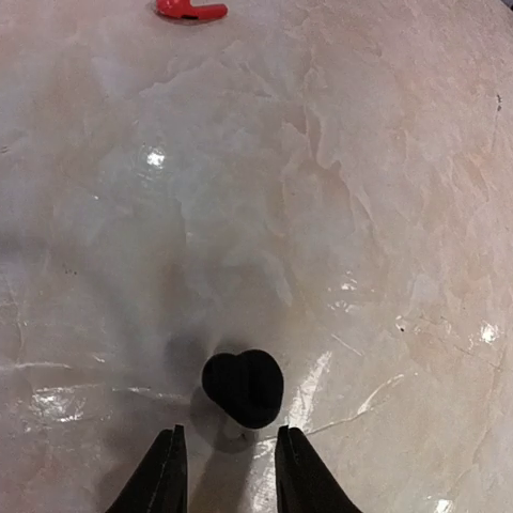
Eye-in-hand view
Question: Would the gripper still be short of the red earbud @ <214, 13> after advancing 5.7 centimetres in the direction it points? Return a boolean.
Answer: true

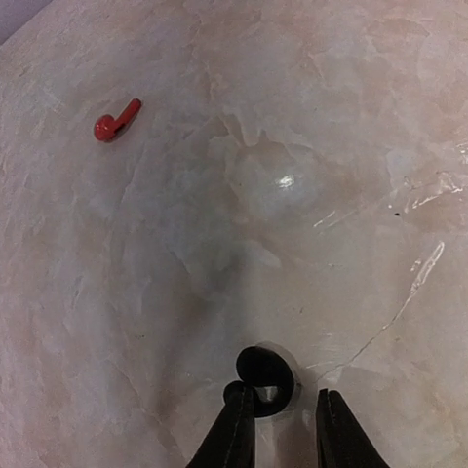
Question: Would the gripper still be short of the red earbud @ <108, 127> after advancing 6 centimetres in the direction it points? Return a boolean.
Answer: true

